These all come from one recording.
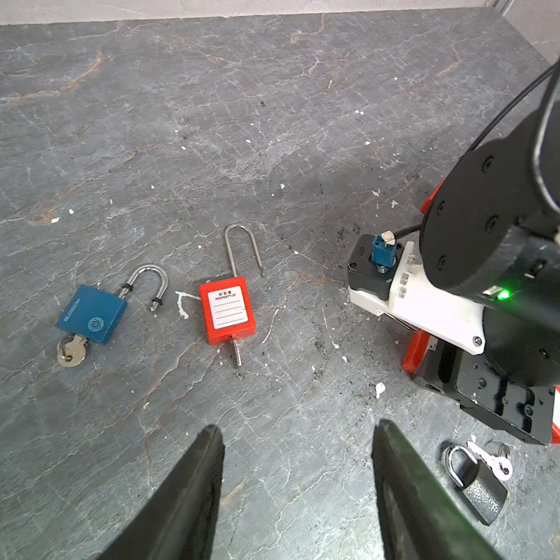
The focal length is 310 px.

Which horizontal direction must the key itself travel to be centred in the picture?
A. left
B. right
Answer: A
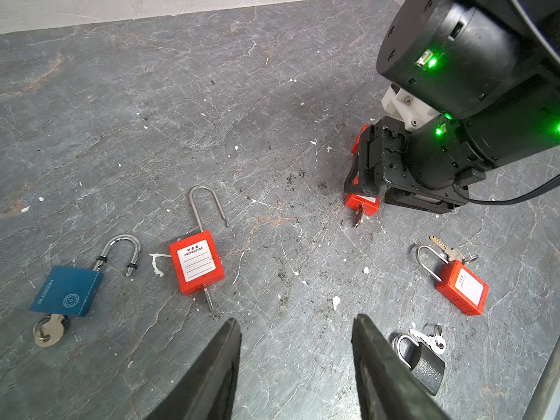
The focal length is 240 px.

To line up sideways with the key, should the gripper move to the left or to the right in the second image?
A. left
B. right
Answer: A
